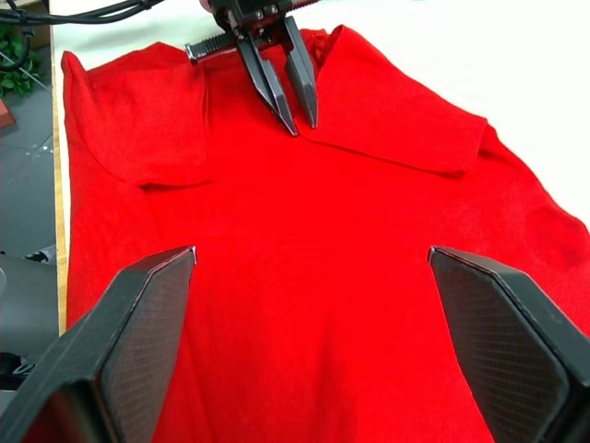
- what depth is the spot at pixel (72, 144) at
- 0.233 m
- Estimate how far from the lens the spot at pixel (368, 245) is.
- 0.214 m
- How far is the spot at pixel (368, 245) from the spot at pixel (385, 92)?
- 0.128 m
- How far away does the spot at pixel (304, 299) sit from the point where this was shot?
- 0.196 m
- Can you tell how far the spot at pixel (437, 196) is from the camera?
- 0.236 m
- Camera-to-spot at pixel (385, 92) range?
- 0.273 m
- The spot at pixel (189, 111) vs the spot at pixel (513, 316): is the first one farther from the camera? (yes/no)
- yes
